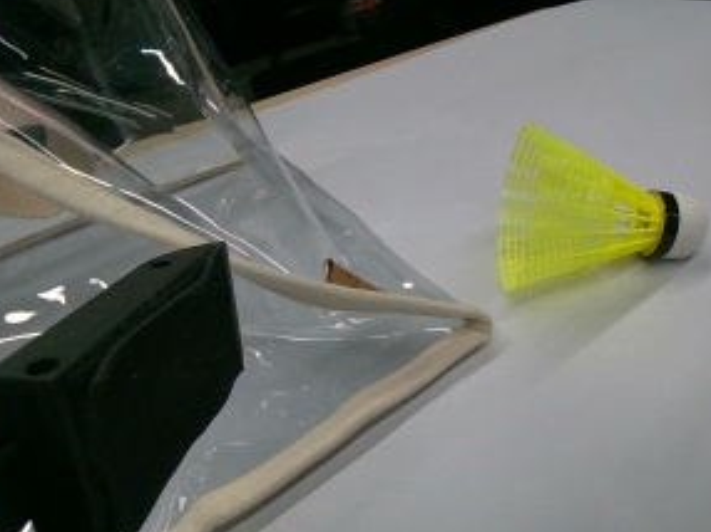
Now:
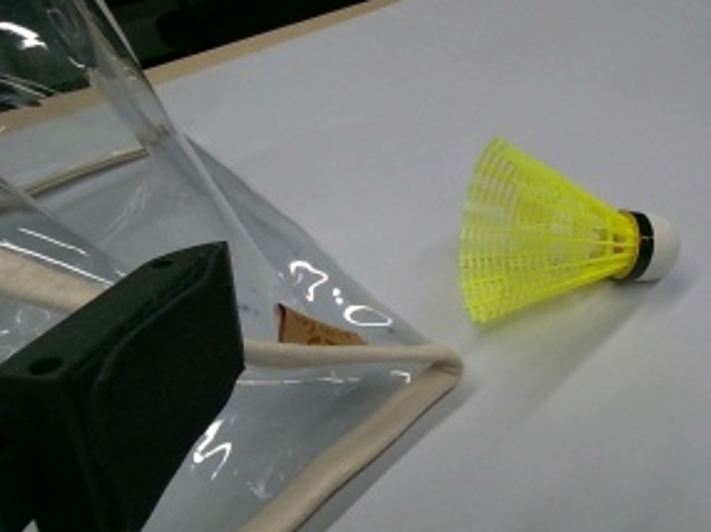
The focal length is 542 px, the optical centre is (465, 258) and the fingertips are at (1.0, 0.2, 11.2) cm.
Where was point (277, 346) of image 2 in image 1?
[322, 285]
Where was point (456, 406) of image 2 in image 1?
[486, 361]
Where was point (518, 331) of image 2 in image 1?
[549, 302]
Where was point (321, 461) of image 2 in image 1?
[360, 397]
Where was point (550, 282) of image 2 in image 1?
[575, 251]
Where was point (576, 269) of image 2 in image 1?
[601, 242]
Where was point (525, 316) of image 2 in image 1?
[558, 289]
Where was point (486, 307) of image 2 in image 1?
[514, 274]
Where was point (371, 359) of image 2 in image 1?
[406, 306]
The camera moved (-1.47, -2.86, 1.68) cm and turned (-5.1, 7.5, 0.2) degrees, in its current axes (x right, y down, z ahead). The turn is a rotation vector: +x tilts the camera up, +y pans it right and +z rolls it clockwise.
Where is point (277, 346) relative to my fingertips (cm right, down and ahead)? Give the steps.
Match in image 1: (322, 285)
Lens distortion: small
Without the rotation = (322, 285) rotated by (5.1, -7.5, -0.2) degrees = (243, 237)
Disparity in y = 237 - 346 = -109 px
Pixels from centre = 237 - 258 = -21 px
Depth = (focal length * move down - pixels from centre * move ahead) / disparity = (542 * (-2.86) - (-21) * 1.68) / (-109) = (-1550.12 - (-35.28)) / (-109) = -1514.84 / (-109) = 13.9 cm
Right of the camera = (x - centre x) * depth / focal length = (277 - 465) * 13.9 / 542 = -4.8 cm
Down from the camera = (y - centre y) * depth / focal length = (346 - 258) * 13.9 / 542 = 2.3 cm
From the fingertips = (right, down, depth) - fingertips = (-4.8, 2.3, 13.9) - (1.0, 0.2, 11.2) = (-5.8, 2.1, 2.7) cm
Would the fingertips close on that exact spot? no
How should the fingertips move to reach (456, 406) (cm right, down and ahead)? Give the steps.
Match in image 1: (486, 361)
Lens distortion: small
Without the rotation = (486, 361) rotated by (5.1, -7.5, -0.2) degrees = (415, 312)
Disparity in y = 312 - 406 = -94 px
Pixels from centre = 312 - 258 = 54 px
Depth = (focal length * move down - pixels from centre * move ahead) / disparity = (542 * (-2.86) - 54 * 1.68) / (-94) = (-1550.12 - 90.72) / (-94) = -1640.84 / (-94) = 17.5 cm
Right of the camera = (x - centre x) * depth / focal length = (456 - 465) * 17.5 / 542 = -0.3 cm
Down from the camera = (y - centre y) * depth / focal length = (406 - 258) * 17.5 / 542 = 4.8 cm
From the fingertips = (right, down, depth) - fingertips = (-0.3, 4.8, 17.5) - (1.0, 0.2, 11.2) = (-1.3, 4.6, 6.3) cm
Would the fingertips close on that exact spot? no
